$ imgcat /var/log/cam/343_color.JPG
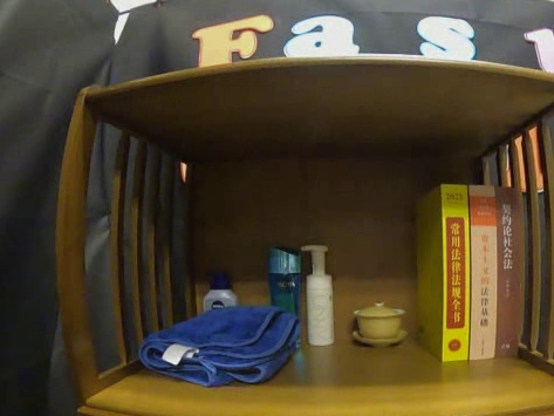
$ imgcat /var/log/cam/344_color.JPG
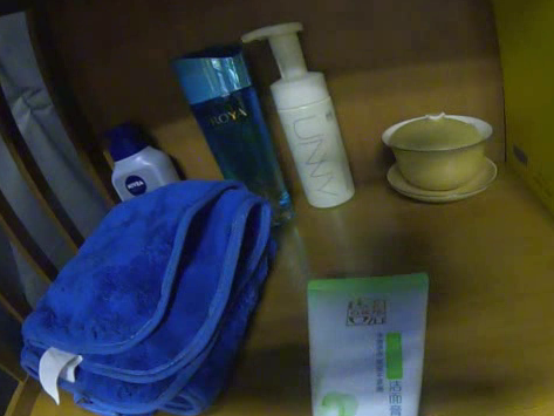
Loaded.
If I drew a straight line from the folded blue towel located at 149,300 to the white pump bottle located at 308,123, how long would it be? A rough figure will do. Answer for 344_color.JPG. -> 0.18 meters.
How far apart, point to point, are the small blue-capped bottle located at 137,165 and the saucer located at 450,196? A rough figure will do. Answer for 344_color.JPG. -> 0.28 meters.
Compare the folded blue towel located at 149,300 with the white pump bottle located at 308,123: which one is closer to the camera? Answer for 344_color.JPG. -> The folded blue towel.
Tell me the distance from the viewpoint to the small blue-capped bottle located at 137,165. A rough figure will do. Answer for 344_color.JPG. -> 0.35 meters.
